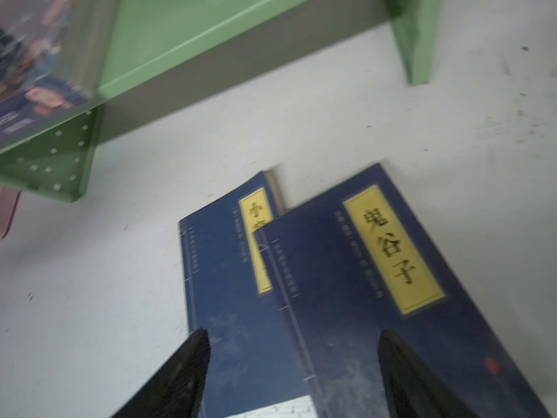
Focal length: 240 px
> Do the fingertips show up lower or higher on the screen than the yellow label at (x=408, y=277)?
lower
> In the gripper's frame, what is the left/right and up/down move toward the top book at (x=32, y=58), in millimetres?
202 millimetres left; 101 millimetres up
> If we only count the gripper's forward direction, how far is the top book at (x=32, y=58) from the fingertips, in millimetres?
152 millimetres
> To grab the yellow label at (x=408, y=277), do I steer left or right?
right
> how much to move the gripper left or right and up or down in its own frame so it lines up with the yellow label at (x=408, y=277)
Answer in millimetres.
86 millimetres right; 35 millimetres down
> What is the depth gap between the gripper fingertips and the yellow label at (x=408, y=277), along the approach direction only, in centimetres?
7.0 centimetres
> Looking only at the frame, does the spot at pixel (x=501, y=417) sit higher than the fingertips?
no
